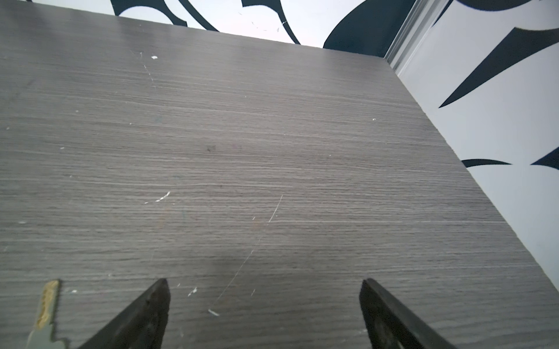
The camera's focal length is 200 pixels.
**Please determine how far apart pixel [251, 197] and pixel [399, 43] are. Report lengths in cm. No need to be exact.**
45 cm

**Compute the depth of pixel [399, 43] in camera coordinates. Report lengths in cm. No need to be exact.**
40 cm

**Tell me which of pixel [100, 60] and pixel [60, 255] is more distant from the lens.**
Pixel [100, 60]

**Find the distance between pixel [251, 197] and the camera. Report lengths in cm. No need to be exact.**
17 cm

